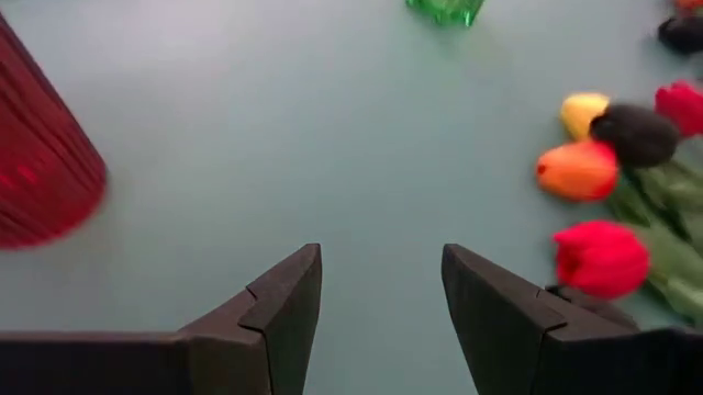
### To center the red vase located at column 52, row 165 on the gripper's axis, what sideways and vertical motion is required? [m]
left: 0.112, up: 0.026

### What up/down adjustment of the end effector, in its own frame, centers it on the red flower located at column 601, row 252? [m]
down: 0.037

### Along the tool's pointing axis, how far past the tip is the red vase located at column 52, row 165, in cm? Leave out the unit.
1.9

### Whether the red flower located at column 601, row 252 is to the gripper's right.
Yes

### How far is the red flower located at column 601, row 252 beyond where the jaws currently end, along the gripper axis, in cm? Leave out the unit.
7.4

